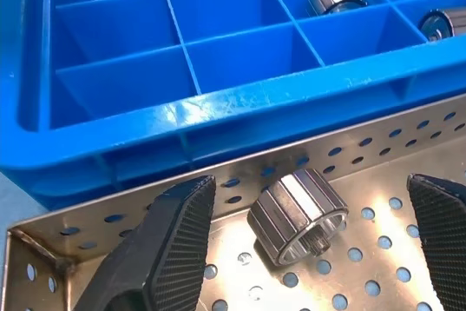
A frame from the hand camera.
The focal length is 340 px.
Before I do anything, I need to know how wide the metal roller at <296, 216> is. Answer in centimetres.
3.6 centimetres, roughly.
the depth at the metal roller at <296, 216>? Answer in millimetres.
Roughly 130 millimetres.
